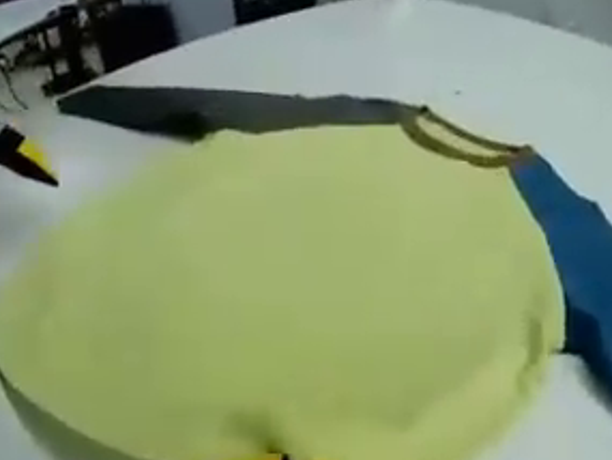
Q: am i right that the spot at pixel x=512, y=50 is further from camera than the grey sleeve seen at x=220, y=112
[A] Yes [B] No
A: [A]
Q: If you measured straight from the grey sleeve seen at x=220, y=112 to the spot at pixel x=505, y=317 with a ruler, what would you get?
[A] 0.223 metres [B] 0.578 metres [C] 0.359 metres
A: [C]
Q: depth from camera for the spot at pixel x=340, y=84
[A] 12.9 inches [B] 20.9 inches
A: [B]
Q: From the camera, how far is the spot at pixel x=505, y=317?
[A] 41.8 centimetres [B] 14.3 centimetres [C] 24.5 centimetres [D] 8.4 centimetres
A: [C]
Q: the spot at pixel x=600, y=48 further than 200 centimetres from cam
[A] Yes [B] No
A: [B]
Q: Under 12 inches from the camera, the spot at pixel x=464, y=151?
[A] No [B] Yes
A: [A]
